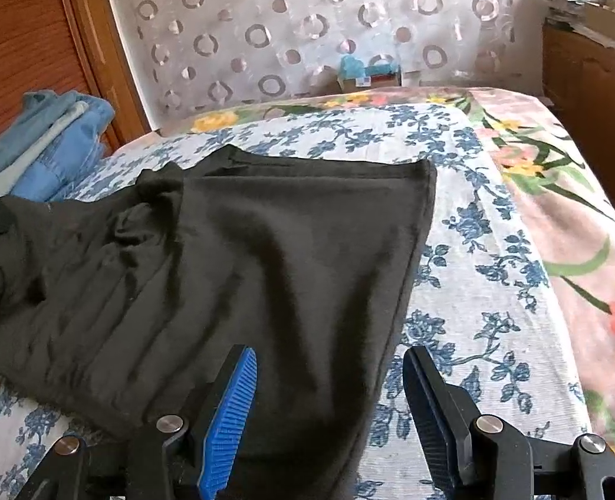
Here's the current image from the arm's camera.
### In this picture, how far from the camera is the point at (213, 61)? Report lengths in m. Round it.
1.92 meters

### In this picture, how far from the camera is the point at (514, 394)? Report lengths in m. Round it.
0.13 meters

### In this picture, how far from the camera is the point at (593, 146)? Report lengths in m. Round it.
1.20 meters

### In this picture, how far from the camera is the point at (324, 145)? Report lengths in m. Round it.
0.35 meters

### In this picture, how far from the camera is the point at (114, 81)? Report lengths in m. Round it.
1.85 meters

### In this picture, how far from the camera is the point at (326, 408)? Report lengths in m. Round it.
0.13 meters

